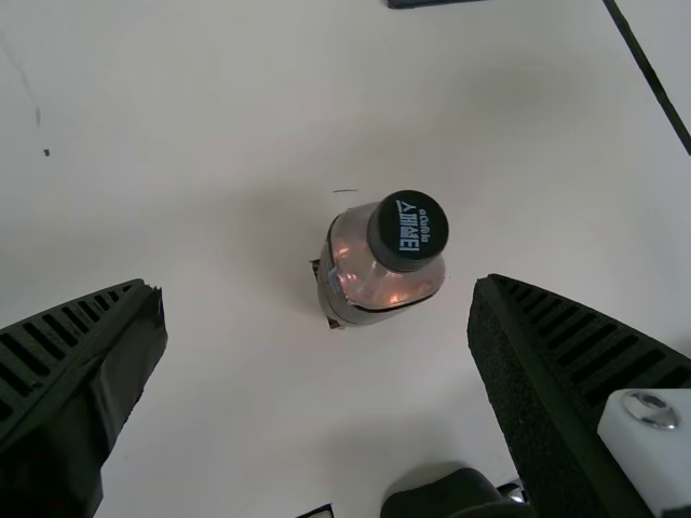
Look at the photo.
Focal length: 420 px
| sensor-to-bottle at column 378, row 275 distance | 226 millimeters |
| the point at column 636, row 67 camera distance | 514 millimeters |
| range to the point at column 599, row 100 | 486 millimeters |
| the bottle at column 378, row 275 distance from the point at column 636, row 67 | 507 millimeters |
